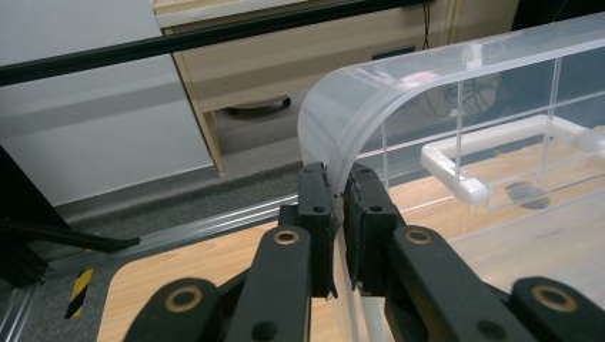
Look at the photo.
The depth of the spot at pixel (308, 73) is 52.7 inches.
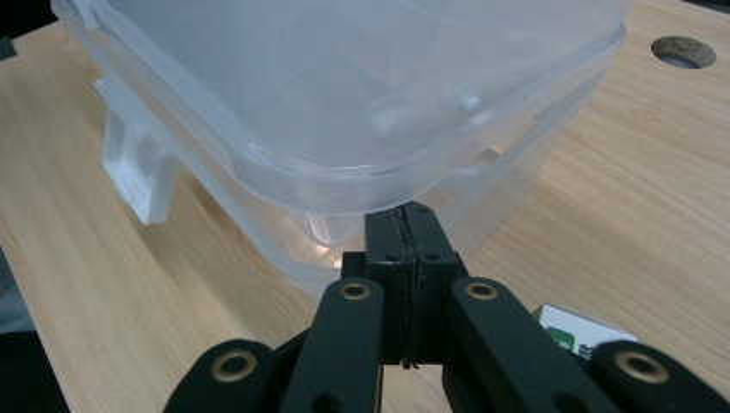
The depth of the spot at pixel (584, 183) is 10.2 inches.
